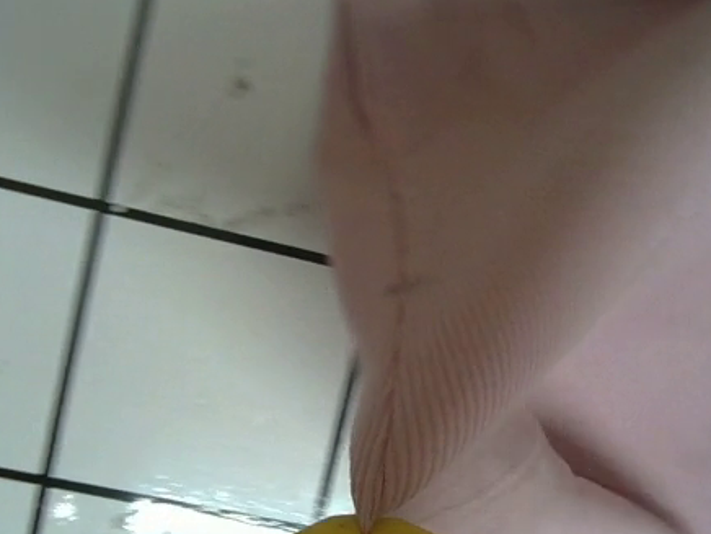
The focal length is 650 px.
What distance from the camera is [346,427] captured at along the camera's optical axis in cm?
23.6

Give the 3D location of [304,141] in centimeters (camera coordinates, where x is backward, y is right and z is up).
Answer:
(-23.3, -1.8, 4.4)

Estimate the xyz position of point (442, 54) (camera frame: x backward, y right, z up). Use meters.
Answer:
(-0.232, 0.030, 0.074)

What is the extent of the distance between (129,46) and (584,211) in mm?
161

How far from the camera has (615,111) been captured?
0.21 m

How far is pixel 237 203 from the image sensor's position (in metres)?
0.23

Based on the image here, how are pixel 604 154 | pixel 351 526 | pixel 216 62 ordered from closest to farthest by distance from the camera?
pixel 351 526
pixel 604 154
pixel 216 62

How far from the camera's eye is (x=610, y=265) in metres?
0.20

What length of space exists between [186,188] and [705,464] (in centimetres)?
21.6

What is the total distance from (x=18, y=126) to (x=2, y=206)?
2.8 cm

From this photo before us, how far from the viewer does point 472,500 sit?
20.5 cm

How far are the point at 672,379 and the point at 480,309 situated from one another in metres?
0.09

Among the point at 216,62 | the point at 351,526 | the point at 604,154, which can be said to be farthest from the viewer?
the point at 216,62

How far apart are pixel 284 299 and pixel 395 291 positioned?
0.04 metres

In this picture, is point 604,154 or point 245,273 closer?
point 604,154

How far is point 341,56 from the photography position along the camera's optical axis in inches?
9.12

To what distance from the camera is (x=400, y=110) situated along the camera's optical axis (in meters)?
0.23

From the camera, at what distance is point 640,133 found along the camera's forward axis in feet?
0.68

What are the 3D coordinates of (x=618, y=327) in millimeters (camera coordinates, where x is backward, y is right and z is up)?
(-227, 93, -21)

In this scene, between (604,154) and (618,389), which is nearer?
(604,154)

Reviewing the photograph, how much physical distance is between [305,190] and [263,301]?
1.67 inches

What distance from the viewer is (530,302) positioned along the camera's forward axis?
0.19m
